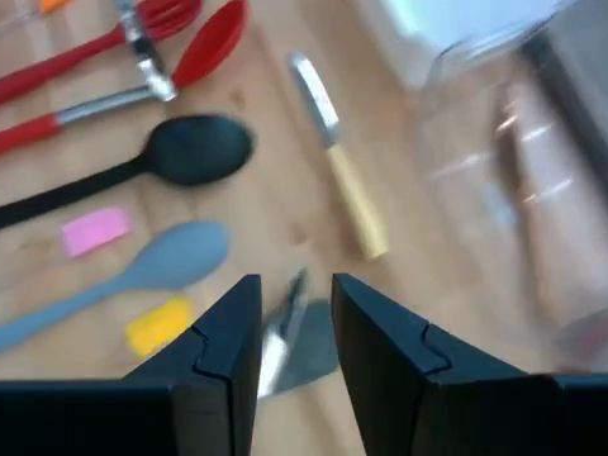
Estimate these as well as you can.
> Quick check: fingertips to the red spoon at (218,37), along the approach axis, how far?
Roughly 30.7 centimeters ahead of the tips.
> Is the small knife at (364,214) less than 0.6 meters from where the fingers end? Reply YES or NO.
YES
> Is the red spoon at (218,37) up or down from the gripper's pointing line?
In the tool frame, pointing straight at the red spoon at (218,37) requires the gripper to move up.
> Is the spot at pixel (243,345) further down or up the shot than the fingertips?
In the shot, the spot at pixel (243,345) appears further down.
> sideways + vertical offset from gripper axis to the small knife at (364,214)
Shift 7.7 centimeters to the right and 6.4 centimeters down.
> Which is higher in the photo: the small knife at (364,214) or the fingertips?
In the photo, the small knife at (364,214) appears higher than the fingertips.
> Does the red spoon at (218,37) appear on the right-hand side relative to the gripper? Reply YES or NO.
NO
